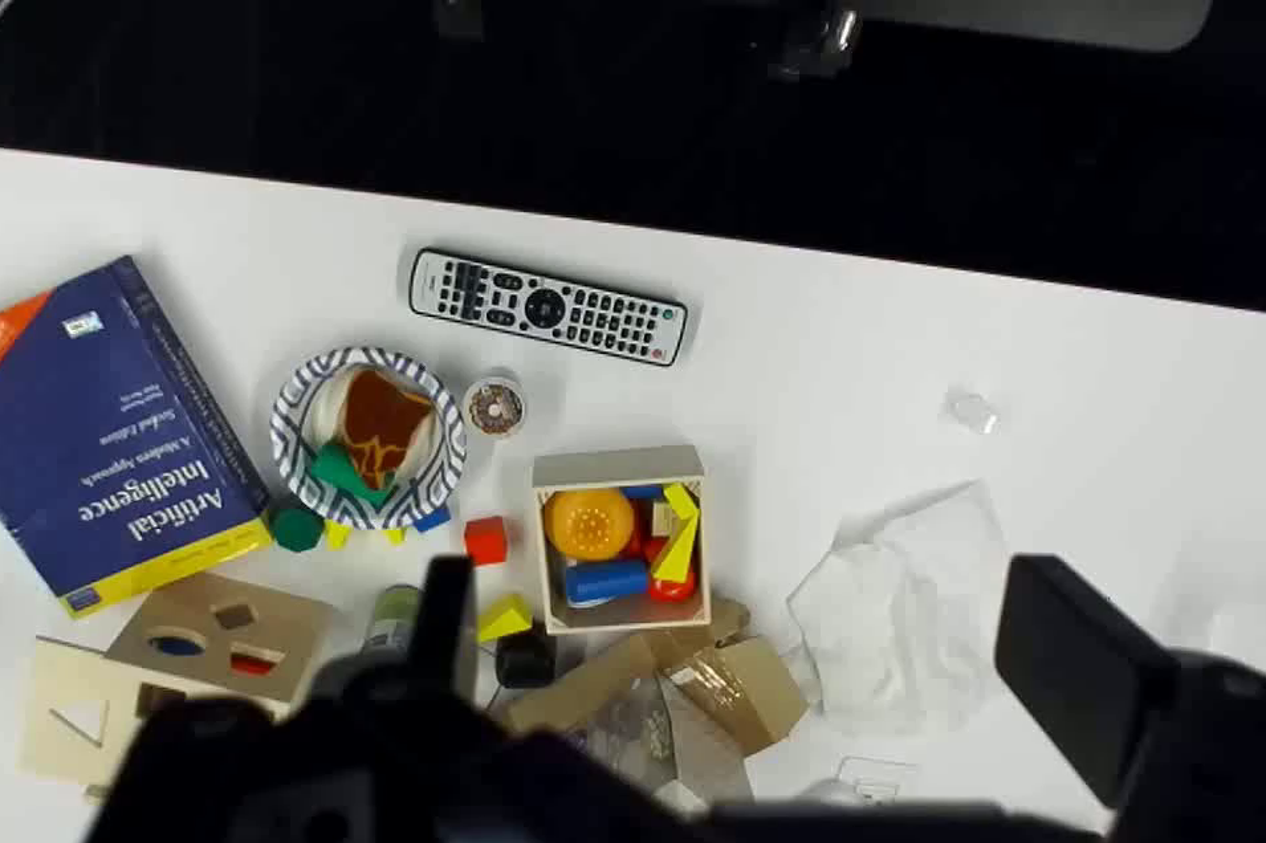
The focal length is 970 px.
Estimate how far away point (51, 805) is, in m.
0.946
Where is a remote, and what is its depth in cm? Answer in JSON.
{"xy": [545, 308], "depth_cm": 73.7}
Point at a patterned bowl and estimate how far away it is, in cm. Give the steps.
Position in the image: (297, 398)
Endpoints: (270, 428), (465, 448)
Span in the image = √((465 - 270)² + (448 - 428)²) = 196 px
Actual span ≈ 15.3 cm
Distance = focal length · actual span / span in the image = 970 · 15.3 / 196 = 75.7 cm
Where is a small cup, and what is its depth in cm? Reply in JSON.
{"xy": [496, 406], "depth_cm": 74.2}
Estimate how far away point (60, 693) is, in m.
0.728
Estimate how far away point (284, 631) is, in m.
0.793
